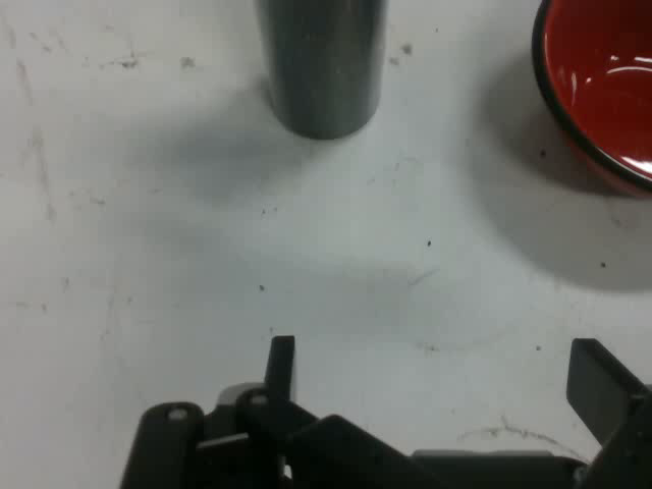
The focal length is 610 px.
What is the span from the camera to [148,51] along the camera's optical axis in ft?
1.27

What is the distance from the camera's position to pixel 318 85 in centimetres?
30.8

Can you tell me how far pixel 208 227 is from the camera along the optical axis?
0.34 m

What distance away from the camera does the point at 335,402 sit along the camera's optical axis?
0.30 metres

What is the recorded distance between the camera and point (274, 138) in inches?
14.09

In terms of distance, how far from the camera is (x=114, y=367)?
0.31 meters

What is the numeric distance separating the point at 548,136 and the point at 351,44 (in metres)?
0.14

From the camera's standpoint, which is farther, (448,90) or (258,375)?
(448,90)

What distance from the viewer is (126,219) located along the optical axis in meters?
0.34

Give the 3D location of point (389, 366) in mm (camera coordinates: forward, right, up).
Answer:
(308, 32, -61)

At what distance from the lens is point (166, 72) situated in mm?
379

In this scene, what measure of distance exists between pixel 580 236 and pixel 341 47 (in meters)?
0.16

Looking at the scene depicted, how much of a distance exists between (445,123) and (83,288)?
0.723 feet

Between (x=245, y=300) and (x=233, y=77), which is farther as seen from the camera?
(x=233, y=77)

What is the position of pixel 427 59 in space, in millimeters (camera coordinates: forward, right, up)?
(374, 61, 112)

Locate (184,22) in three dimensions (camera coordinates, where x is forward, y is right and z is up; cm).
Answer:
(39.3, -8.9, 14.0)

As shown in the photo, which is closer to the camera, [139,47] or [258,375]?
[258,375]

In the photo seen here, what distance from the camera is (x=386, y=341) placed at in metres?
0.31

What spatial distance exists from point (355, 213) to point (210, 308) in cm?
9.3

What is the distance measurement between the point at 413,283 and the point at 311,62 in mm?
123

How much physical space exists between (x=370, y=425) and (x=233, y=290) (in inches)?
3.84
